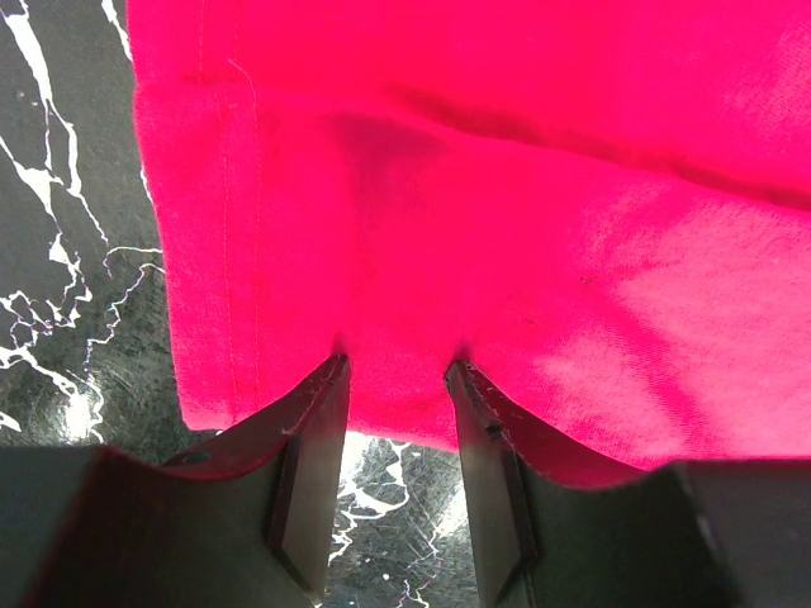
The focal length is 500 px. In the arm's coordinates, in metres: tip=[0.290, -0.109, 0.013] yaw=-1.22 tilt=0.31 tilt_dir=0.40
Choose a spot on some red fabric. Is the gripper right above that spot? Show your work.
Red fabric: pixel (555, 189)
Going straight down, the gripper lands at: (401, 372)
Gap right in the picture ≈ 0.036 m
Gap up in the picture ≈ 0.058 m
Picture right, in the arm's axes = (cos(yaw), sin(yaw)) = (cos(-1.22), sin(-1.22)) = (0.344, -0.939)
Picture up, in the arm's axes = (-sin(yaw), cos(yaw)) = (0.939, 0.344)
Move = gap right · picture right + gap up · picture up = 0.036 · (0.344, -0.939) + 0.058 · (0.939, 0.344) = (0.067, -0.014) m
Goal = tip + move = (0.290, -0.109) + (0.067, -0.014) = (0.357, -0.123) m
Distance to move = √(0.067² + (-0.014)²) = 0.068 m
Lined up (within 0.02 m)? 0.068 ≥ 0.02, so no
